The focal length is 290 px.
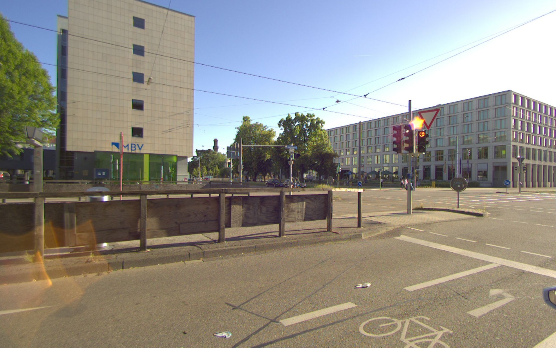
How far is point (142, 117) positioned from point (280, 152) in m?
38.6

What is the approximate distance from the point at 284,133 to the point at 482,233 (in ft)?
196

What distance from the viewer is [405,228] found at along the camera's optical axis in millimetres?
8126

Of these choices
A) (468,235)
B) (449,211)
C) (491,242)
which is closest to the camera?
(491,242)

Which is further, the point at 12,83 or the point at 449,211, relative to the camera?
the point at 12,83

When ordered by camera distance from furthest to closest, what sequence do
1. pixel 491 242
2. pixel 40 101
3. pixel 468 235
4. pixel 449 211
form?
pixel 40 101 → pixel 449 211 → pixel 468 235 → pixel 491 242

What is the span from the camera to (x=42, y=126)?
28.2 metres

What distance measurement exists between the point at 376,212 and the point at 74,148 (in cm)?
3520

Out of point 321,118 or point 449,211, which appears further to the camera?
point 321,118

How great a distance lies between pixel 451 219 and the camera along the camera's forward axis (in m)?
9.78

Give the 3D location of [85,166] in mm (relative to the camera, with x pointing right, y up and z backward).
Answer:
(-22747, 1096, -33308)

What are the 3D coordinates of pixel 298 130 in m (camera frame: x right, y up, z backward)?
(4.41, 10.37, -67.68)

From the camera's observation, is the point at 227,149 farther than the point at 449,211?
Yes

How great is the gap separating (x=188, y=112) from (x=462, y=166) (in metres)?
74.4

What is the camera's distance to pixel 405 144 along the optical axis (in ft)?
38.8

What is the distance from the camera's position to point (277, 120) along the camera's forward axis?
2668 inches

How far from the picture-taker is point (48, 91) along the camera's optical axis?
28843 mm

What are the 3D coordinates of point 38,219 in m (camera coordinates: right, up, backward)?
(-3.68, -0.63, -4.35)

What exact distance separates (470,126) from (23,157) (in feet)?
341

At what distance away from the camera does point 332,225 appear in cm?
772

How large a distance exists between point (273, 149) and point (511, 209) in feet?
195

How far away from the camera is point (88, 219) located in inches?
184

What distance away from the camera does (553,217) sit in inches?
439
